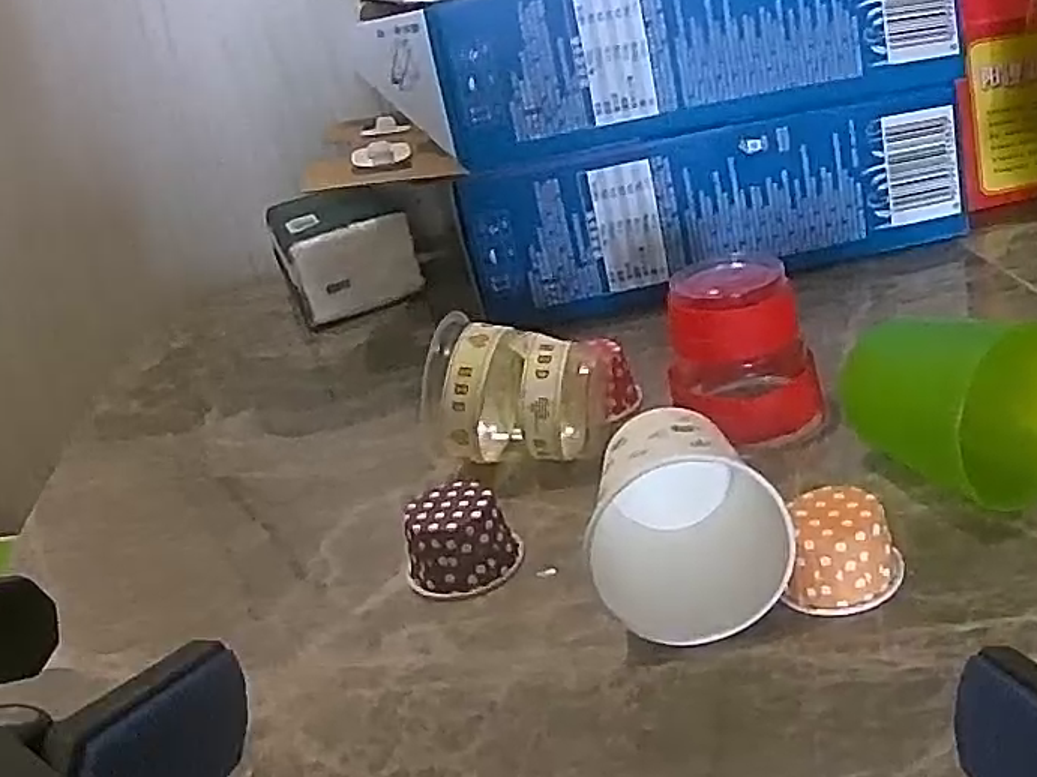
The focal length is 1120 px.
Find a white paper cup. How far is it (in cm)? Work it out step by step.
Position in the image: (694, 543)
Opposite edges: (605, 604), (749, 468)
Apparent size = sqrt((749 - 605)^2 + (604 - 468)^2) = 198 px
True size: about 6.8 cm
Distance from the camera = focal length * true size / apparent size = 1120 * 6.8 / 198 = 38.5 cm
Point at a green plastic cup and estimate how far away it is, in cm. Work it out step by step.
Position in the image: (977, 408)
Opposite edges: (957, 492), (965, 321)
Apparent size = sqrt((965 - 957)^2 + (492 - 321)^2) = 171 px
True size: about 6.4 cm
Distance from the camera = focal length * true size / apparent size = 1120 * 6.4 / 171 = 41.9 cm
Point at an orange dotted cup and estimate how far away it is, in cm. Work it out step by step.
Position in the image: (853, 570)
Opposite edges: (844, 486), (844, 615)
Apparent size = 615 - 486 = 129 px
True size: about 4.6 cm
Distance from the camera = focal length * true size / apparent size = 1120 * 4.6 / 129 = 39.9 cm
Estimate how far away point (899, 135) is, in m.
0.652
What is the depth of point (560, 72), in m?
0.606
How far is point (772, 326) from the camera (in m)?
0.486
